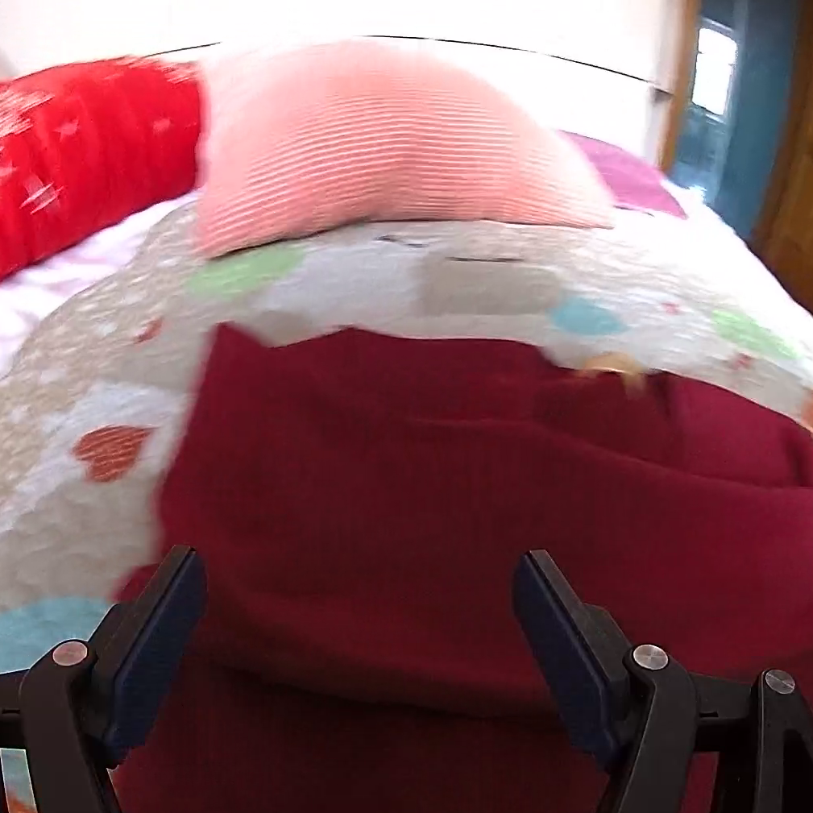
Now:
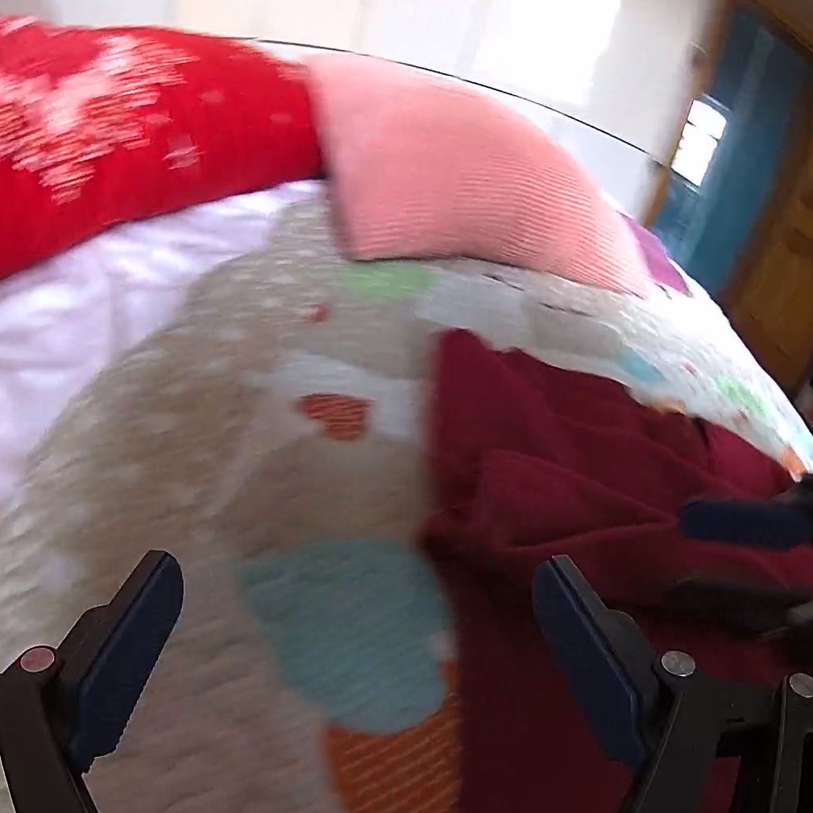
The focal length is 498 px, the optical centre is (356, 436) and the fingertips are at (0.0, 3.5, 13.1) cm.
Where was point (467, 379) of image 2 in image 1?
[220, 390]
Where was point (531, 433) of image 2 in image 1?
[307, 447]
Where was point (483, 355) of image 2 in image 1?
[258, 354]
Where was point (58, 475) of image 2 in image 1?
out of view
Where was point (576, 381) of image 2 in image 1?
[445, 354]
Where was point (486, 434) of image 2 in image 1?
[215, 459]
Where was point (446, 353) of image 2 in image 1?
[211, 358]
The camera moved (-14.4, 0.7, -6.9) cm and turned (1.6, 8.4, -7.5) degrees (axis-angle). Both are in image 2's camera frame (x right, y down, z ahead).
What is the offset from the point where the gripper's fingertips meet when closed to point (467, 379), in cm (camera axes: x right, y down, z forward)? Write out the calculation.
Same point in image 1: (220, 390)
Lens distortion: small
Without the rotation = (220, 390) rotated by (-1.6, -8.4, 7.5) degrees = (145, 379)
Disparity in x = 145 - 467 = -322 px
Pixels from centre = 145 - 356 = -211 px
Depth = (focal length * move right - pixels from centre * move ahead) / disparity = (498 * (-14.4) - (-211) * (-6.9)) / (-322) = (-7171.2 - 1455.9) / (-322) = -8627.1 / (-322) = 26.8 cm
Right of the camera ≈ 6.1 cm
Down from the camera ≈ -3.2 cm
From the fingertips = (right, down, depth) - fingertips = (6.1, -3.2, 26.8) - (0.0, 3.5, 13.1) = (6.1, -6.7, 13.7) cm
Between the fingers? no
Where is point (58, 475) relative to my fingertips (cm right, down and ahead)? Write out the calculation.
Same point in image 1: out of view, so can't triangulate
Depth ≈ 19.1 cm
Right of the camera ≈ -13.2 cm
Down from the camera ≈ 1.7 cm
From the fingertips = (right, down, depth) - fingertips = (-13.2, 1.7, 19.1) - (0.0, 3.5, 13.1) = (-13.2, -1.8, 6.0) cm
Between the fingers? no
